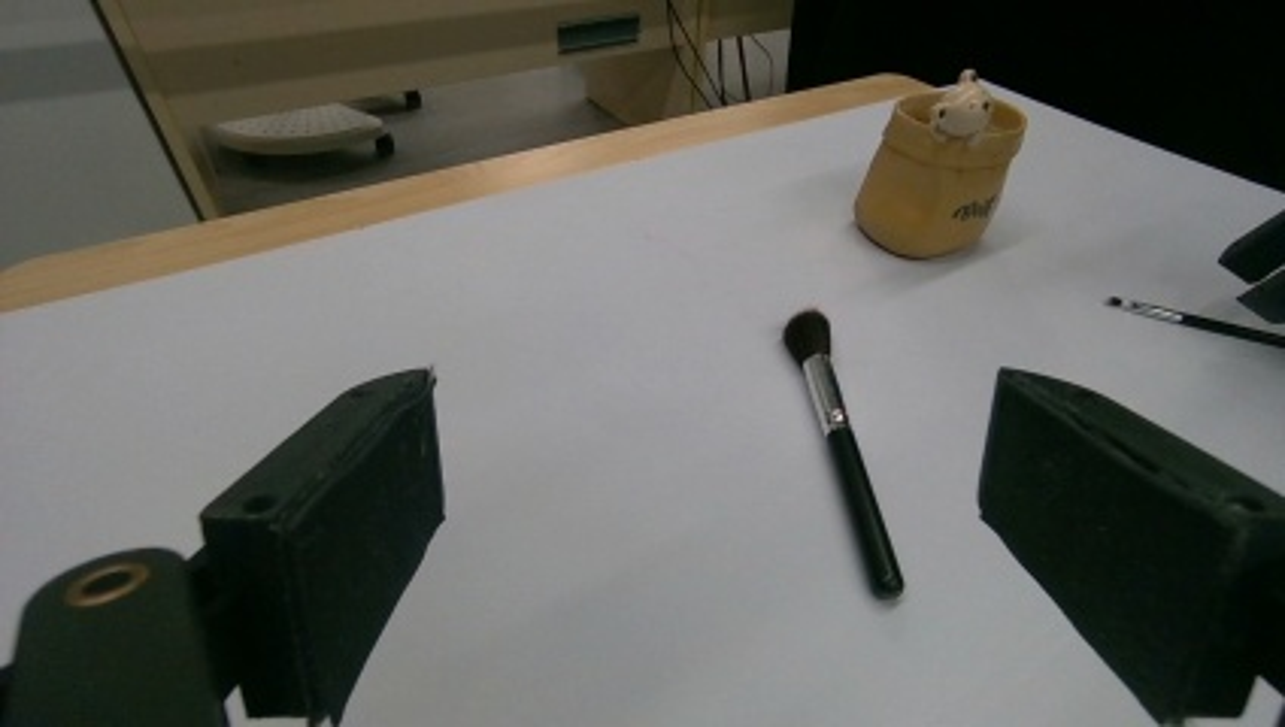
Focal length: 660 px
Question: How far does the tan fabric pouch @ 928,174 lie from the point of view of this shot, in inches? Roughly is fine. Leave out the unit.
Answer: 14

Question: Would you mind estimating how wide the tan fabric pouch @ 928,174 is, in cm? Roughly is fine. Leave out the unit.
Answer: 8

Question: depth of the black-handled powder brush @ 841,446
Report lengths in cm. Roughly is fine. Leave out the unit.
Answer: 27

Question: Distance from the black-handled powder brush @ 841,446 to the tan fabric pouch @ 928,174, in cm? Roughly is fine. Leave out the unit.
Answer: 19

